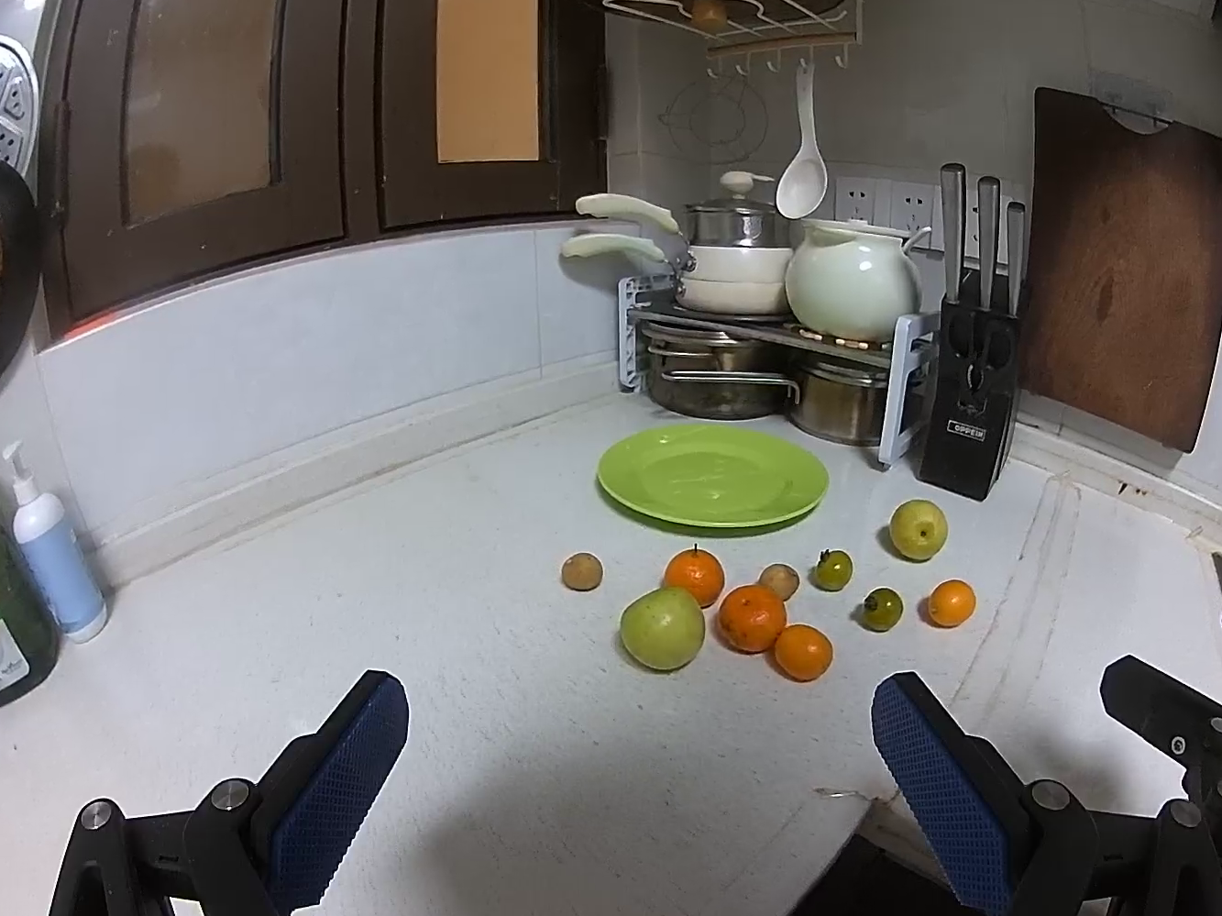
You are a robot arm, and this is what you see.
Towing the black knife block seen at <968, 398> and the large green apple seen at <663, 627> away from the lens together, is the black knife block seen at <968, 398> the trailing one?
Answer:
no
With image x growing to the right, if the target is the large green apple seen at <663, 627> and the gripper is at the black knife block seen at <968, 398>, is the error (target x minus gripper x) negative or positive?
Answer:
negative
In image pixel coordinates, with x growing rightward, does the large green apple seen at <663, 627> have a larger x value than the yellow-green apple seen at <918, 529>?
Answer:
no
